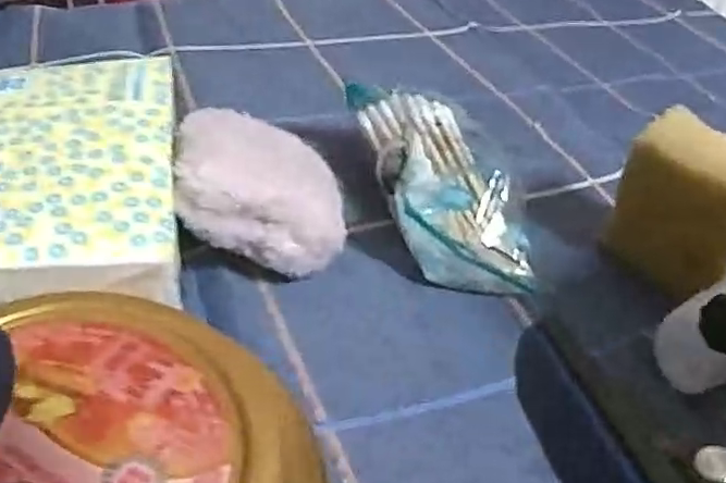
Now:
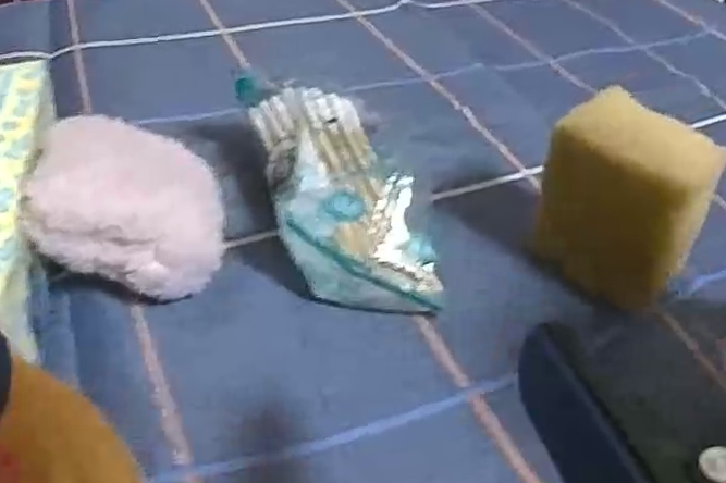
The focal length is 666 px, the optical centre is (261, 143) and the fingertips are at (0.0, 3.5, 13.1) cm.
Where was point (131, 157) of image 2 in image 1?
[262, 148]
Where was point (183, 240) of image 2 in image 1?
[315, 223]
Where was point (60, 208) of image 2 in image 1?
[210, 188]
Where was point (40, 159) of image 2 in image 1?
[183, 144]
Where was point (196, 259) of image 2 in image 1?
[324, 241]
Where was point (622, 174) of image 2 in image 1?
[687, 182]
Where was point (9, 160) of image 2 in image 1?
[158, 143]
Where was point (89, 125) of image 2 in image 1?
[222, 117]
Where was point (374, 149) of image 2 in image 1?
[472, 152]
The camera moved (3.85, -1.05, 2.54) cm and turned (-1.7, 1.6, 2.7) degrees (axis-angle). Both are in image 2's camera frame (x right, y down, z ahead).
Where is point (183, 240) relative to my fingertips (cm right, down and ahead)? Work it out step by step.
Match in image 1: (315, 223)
Lens distortion: small
Without the rotation = (315, 223) rotated by (1.7, -1.6, -2.7) degrees = (299, 201)
Parallax in x = 299 - 183 = 116 px
Pixels from centre = 299 - 261 = 38 px
Depth = (focal length × move right - pixels from centre × move ahead) / parallax = (666 × 3.85 - 38 × 2.54) / 116 = (2564.1 - 96.52) / 116 = 2467.58 / 116 = 21.3 cm
Right of the camera = (x - centre x) × depth / focal length = (183 - 261) × 21.3 / 666 = -2.5 cm
Down from the camera = (y - centre y) × depth / focal length = (240 - 143) × 21.3 / 666 = 3.1 cm
Offset = (right, down, depth) - fingertips = (-2.5, 3.1, 21.3) - (0.0, 3.5, 13.1) = (-2.5, -0.4, 8.2) cm
Between the fingers? no
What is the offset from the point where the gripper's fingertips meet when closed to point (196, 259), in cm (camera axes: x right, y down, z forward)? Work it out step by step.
Match in image 1: (324, 241)
Lens distortion: small
Without the rotation = (324, 241) rotated by (1.7, -1.6, -2.7) degrees = (309, 218)
Parallax in x = 309 - 196 = 113 px
Pixels from centre = 309 - 261 = 48 px
Depth = (focal length × move right - pixels from centre × move ahead) / parallax = (666 × 3.85 - 48 × 2.54) / 113 = (2564.1 - 121.92) / 113 = 2442.18 / 113 = 21.6 cm
Right of the camera = (x - centre x) × depth / focal length = (196 - 261) × 21.6 / 666 = -2.1 cm
Down from the camera = (y - centre y) × depth / focal length = (259 - 143) × 21.6 / 666 = 3.8 cm
Offset = (right, down, depth) - fingertips = (-2.1, 3.8, 21.6) - (0.0, 3.5, 13.1) = (-2.1, 0.3, 8.5) cm
Between the fingers? no
